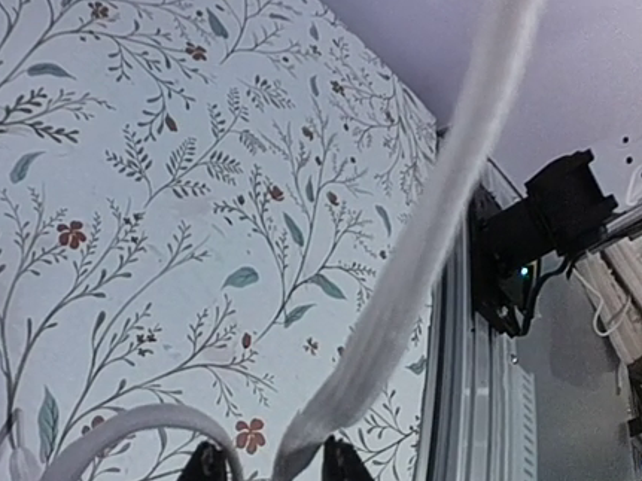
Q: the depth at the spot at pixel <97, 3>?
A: 11.0 inches
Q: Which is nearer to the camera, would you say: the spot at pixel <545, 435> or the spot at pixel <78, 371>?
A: the spot at pixel <78, 371>
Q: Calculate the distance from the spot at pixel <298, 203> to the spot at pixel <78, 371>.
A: 7.4 inches
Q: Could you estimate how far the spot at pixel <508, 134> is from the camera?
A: 25.8 inches
